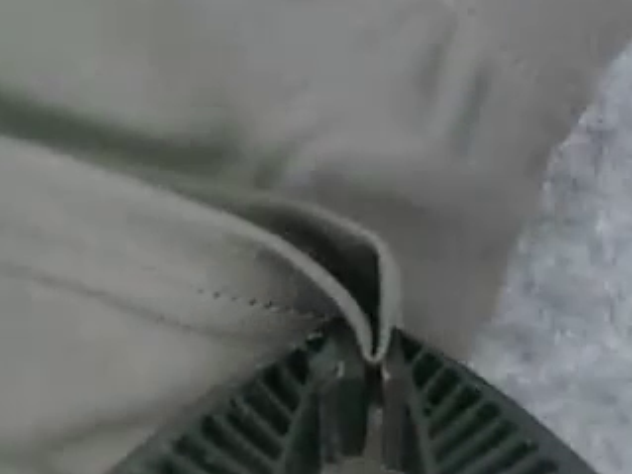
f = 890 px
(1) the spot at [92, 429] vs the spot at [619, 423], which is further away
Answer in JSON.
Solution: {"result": "spot at [619, 423]"}
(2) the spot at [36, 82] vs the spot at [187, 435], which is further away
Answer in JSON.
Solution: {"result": "spot at [36, 82]"}
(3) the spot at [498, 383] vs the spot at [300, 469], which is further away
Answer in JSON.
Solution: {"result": "spot at [498, 383]"}
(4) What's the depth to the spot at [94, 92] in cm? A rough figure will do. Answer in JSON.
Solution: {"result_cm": 15}
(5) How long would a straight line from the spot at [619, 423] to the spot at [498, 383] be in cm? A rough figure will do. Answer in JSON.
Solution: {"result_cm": 3}
